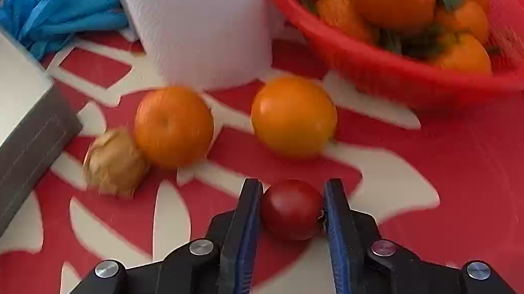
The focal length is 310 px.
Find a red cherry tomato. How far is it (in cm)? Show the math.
Location: (291, 213)
Edges: (289, 240), (294, 179)
Apparent span = √((294 - 289)² + (240 - 179)²) = 61 px
True span ≈ 2.3 cm
Depth = focal length · true span / apparent span = 310 · 2.3 / 61 = 11.7 cm
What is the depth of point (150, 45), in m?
0.148
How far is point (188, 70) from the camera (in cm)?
15.4
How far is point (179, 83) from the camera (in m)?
0.162
